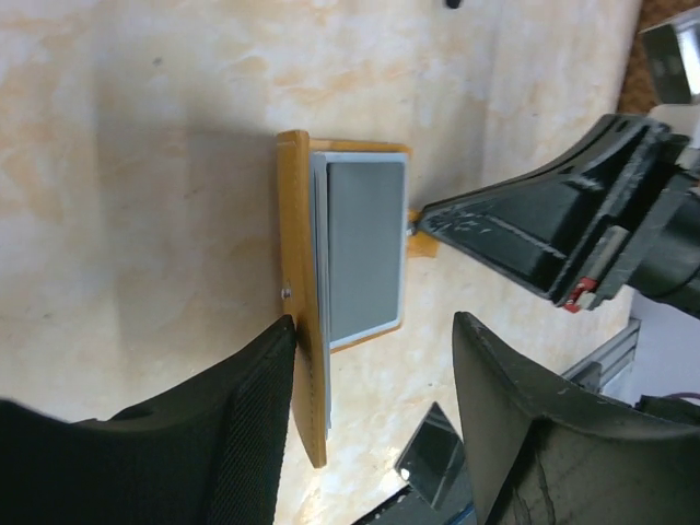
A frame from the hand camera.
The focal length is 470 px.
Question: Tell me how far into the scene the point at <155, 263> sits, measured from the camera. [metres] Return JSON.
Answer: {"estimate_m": 0.172}

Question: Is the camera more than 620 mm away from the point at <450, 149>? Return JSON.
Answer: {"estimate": false}

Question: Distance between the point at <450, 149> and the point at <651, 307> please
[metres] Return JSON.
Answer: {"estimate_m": 0.637}

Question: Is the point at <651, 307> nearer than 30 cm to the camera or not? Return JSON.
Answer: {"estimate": false}

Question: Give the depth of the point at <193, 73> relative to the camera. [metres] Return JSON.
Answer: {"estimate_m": 0.168}

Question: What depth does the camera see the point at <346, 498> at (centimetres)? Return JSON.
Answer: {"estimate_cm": 27.9}

